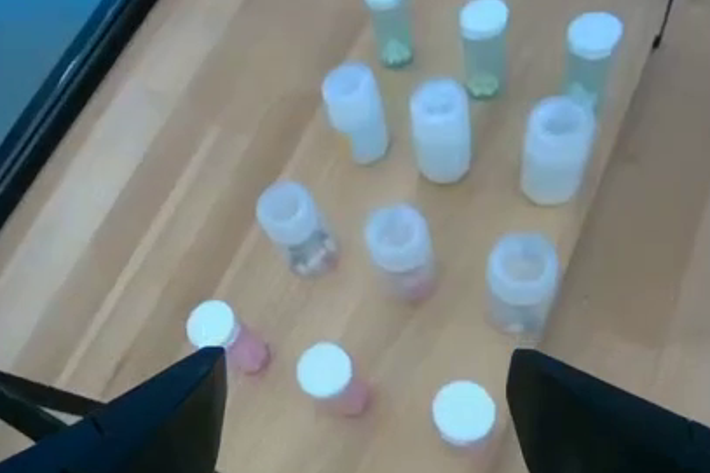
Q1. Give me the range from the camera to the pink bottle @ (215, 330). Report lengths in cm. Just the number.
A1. 29.2

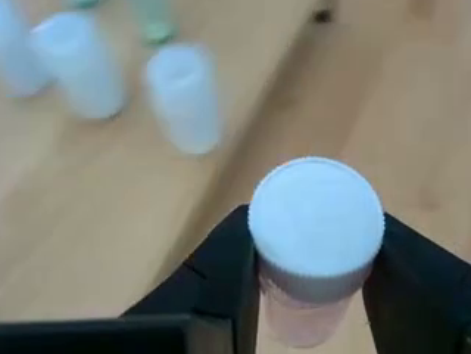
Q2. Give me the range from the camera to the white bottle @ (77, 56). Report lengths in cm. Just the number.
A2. 26.2

